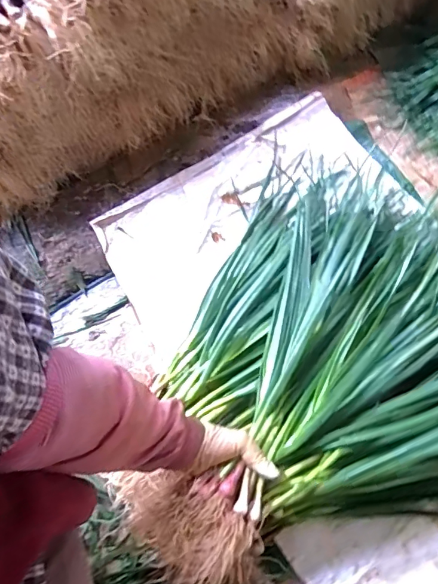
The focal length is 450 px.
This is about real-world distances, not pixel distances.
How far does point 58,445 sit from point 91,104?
2.079 feet

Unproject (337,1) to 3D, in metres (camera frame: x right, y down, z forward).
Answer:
(0.225, -0.537, 0.793)

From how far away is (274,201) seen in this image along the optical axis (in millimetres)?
789

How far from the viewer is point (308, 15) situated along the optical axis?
80.9 centimetres

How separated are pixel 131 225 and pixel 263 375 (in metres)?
0.402

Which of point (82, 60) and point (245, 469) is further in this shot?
point (82, 60)

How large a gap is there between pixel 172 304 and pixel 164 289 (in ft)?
0.113

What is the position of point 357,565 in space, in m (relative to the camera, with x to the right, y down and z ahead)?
(0.191, 0.367, 0.589)

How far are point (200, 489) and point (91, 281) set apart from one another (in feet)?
1.508

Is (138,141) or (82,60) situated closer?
(82,60)

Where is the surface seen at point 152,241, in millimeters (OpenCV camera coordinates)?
(-116, -96, 844)

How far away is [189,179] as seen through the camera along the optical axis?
0.852 metres

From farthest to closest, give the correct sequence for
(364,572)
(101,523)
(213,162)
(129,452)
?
(213,162)
(101,523)
(364,572)
(129,452)

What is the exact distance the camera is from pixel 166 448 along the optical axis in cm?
48.4

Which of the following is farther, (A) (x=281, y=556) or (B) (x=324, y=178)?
(B) (x=324, y=178)

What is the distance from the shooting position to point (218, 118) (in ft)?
3.098

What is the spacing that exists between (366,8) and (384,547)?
3.064ft

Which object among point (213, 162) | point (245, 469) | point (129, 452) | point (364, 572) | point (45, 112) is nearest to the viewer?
point (129, 452)

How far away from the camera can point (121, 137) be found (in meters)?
0.877

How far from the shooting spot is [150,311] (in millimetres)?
807

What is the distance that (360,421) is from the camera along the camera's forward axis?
21.36 inches

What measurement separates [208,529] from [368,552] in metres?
0.255

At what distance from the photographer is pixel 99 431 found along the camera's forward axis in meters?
0.390
